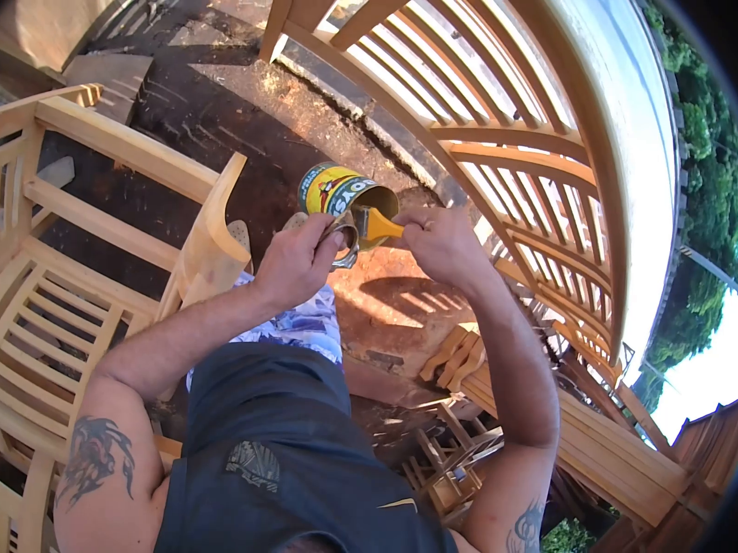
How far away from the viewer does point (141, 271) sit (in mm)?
1015

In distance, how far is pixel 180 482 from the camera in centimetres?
13.7

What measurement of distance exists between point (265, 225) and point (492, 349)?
1.05 meters

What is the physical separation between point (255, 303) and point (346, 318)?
1.26 metres

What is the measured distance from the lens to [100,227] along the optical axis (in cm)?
55.3

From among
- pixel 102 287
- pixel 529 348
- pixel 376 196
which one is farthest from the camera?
pixel 102 287

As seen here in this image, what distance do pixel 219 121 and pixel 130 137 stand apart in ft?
1.52

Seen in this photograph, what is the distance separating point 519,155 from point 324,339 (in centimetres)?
63.0

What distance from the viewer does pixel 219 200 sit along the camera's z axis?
1.844ft

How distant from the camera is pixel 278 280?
31.1 centimetres

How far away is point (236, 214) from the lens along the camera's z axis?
110.6 centimetres

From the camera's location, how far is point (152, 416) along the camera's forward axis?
4.155ft

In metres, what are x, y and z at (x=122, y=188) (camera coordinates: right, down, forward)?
(-0.992, -0.388, 0.795)

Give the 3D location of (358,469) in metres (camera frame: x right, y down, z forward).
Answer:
(-0.005, 0.204, 0.252)

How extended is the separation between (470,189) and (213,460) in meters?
0.98

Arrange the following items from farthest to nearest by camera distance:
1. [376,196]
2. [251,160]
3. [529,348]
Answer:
[251,160]
[376,196]
[529,348]

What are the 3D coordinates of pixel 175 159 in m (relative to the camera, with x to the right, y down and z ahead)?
(-0.463, -0.299, 0.534)

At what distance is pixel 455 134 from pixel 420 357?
161.2 centimetres

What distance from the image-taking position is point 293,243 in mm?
310

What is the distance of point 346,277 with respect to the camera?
1431mm

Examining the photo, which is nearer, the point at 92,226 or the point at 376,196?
the point at 376,196

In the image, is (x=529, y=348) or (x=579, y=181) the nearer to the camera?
(x=529, y=348)

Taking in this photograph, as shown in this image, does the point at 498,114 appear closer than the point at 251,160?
Yes
